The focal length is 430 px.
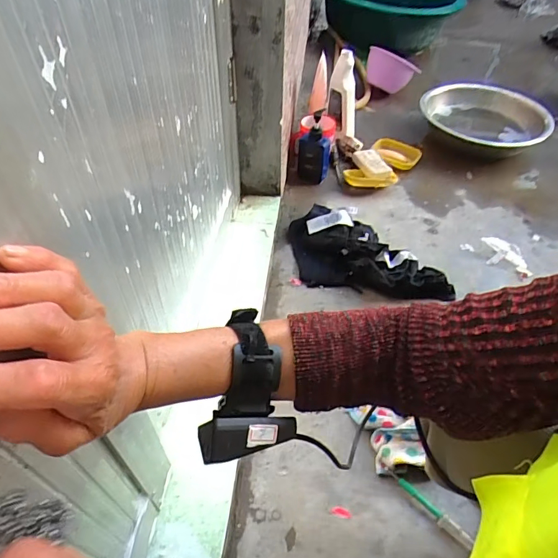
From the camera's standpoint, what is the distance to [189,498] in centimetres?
54.5

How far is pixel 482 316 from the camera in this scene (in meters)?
0.289

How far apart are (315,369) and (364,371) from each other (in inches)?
1.48

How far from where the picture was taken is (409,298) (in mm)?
802

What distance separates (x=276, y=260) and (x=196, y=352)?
581 millimetres

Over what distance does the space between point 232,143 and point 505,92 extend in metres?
0.908

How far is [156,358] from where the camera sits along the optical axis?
290 millimetres

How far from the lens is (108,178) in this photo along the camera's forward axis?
367 millimetres

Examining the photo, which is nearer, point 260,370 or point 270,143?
point 260,370

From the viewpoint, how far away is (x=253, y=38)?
0.698 metres

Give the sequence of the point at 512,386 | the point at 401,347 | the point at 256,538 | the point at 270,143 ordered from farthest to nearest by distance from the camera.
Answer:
the point at 270,143, the point at 256,538, the point at 401,347, the point at 512,386

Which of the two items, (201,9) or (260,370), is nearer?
(260,370)

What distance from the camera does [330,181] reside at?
1034 mm

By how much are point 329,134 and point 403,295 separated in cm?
44.6

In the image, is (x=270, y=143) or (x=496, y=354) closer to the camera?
(x=496, y=354)

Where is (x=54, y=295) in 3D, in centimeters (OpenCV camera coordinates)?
(-10.5, 0.8, 20.1)

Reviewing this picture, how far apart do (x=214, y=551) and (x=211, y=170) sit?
0.534 m

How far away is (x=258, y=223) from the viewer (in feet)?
2.896

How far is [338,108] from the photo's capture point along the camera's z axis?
1.124m

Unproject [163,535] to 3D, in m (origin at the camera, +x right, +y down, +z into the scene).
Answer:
(-0.139, 0.307, 0.516)

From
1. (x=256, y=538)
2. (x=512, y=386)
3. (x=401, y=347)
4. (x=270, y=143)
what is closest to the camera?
(x=512, y=386)

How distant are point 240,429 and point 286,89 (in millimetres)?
676

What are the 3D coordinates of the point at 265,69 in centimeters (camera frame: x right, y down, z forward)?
(-2.4, -36.7, 75.5)
